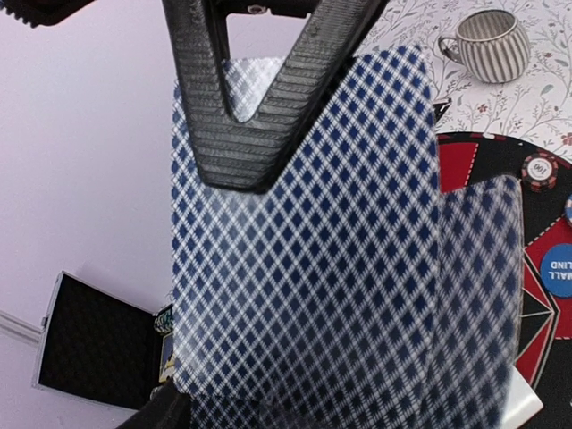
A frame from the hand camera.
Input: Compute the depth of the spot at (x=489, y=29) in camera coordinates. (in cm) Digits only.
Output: 29.5
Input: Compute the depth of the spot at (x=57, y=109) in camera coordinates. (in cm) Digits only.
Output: 42.4
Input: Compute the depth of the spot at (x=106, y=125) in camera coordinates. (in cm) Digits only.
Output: 48.6
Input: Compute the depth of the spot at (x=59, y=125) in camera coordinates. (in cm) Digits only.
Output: 43.3
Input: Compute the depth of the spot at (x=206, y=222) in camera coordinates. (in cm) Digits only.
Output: 7.3
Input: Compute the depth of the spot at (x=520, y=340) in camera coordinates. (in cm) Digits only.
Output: 18.5
